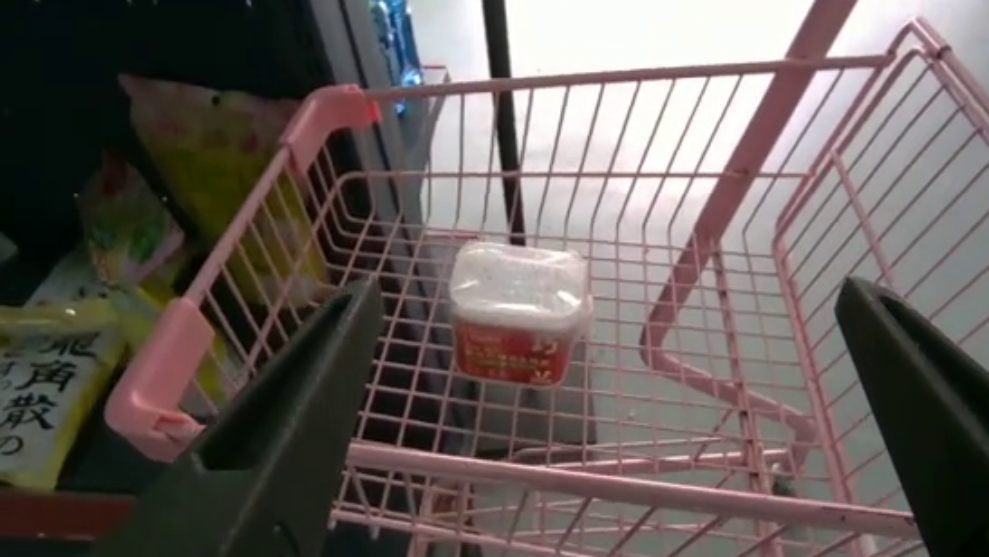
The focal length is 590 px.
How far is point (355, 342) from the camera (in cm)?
11.3
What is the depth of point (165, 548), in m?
0.067
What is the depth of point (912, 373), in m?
0.096
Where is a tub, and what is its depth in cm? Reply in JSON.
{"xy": [516, 315], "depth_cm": 36.1}
